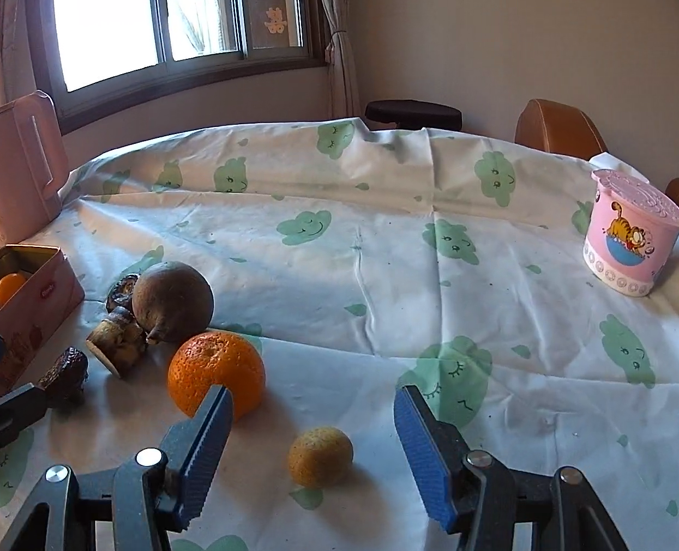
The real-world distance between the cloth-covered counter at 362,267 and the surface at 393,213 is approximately nine centimetres.
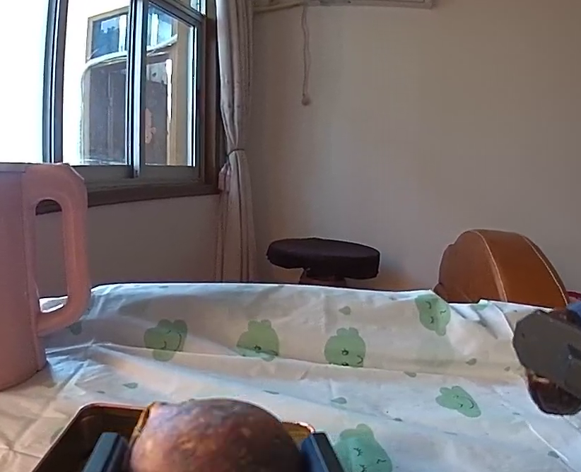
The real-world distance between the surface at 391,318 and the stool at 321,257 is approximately one hundred sixty-six centimetres.
